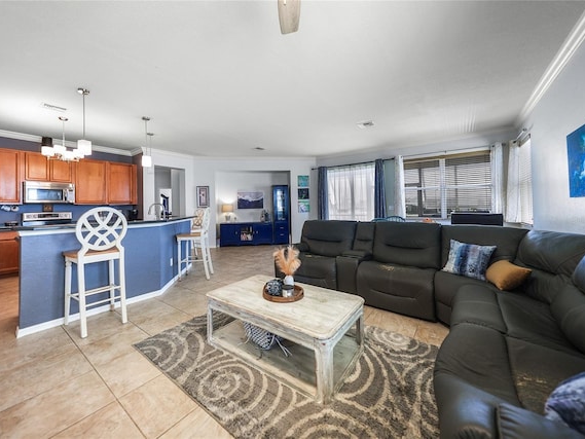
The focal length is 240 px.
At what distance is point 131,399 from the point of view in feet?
4.58

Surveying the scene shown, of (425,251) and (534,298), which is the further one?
(425,251)

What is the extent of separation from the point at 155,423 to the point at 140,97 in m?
3.31

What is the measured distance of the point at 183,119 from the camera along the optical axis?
3671 mm

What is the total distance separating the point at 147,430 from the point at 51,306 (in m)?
1.92

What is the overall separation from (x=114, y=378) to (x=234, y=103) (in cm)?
316

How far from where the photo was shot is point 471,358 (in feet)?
3.91

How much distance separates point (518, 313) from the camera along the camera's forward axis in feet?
5.48

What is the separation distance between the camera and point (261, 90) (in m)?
2.87

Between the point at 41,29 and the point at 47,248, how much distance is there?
73.4 inches

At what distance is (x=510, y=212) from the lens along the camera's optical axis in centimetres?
450

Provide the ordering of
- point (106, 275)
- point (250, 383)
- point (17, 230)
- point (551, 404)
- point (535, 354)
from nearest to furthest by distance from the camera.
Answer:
point (551, 404) → point (535, 354) → point (250, 383) → point (17, 230) → point (106, 275)

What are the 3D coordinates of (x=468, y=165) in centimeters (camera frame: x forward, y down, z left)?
(523, -115, -365)

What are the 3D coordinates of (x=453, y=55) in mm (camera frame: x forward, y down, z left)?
(2351, -1557, -1512)

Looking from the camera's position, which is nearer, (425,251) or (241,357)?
(241,357)

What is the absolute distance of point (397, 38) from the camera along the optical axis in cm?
206

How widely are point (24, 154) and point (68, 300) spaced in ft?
11.6

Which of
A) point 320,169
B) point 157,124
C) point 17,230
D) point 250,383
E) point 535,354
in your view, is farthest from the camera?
point 320,169

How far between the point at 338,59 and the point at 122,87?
7.92 feet

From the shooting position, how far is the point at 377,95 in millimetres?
3110

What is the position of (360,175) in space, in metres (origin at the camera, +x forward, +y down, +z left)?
(6.28, -1.15, -1.72)

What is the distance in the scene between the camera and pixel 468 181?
206 inches
